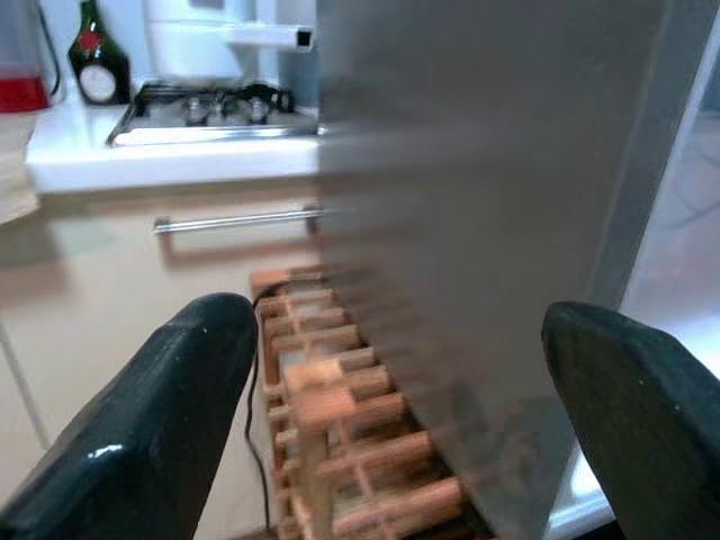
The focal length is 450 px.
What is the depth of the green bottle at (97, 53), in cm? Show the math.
Actual size ≈ 8.6 cm
Edges: (71, 63), (118, 46)
Apparent size = √((118 − 71)² + (63 − 46)²) = 50 px
Distance = focal length × actual size ÷ apparent size = 450 × 8.6 ÷ 50 = 77.4 cm
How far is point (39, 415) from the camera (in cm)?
57.0
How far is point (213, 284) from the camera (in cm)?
58.3
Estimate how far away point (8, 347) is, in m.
0.522
